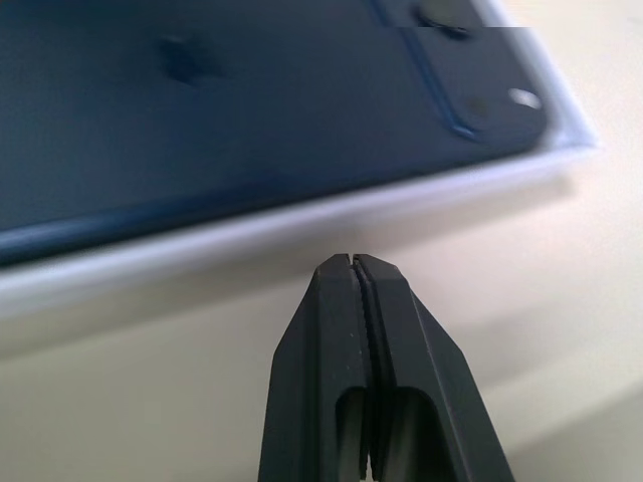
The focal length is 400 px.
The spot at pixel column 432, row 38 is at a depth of 112 mm.
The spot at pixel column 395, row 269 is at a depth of 84 mm.
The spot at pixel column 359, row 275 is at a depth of 83 mm.
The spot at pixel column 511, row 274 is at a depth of 111 mm.
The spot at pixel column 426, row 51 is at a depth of 111 mm.
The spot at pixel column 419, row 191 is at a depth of 110 mm.
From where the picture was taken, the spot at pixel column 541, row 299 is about 111 mm away.
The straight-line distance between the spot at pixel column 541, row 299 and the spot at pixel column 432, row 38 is 81 mm.
